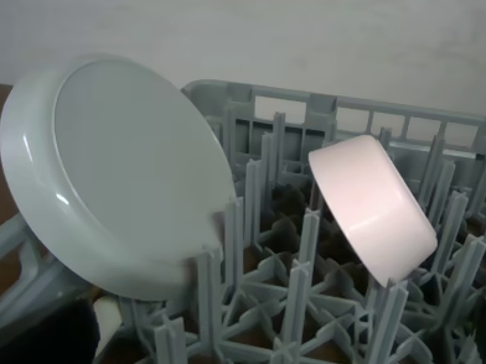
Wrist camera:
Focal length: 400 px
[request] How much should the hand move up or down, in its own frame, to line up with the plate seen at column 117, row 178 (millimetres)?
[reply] Down: 35 millimetres.
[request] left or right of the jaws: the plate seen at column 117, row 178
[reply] Left.
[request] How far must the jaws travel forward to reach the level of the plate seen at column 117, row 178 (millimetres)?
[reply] About 141 millimetres.
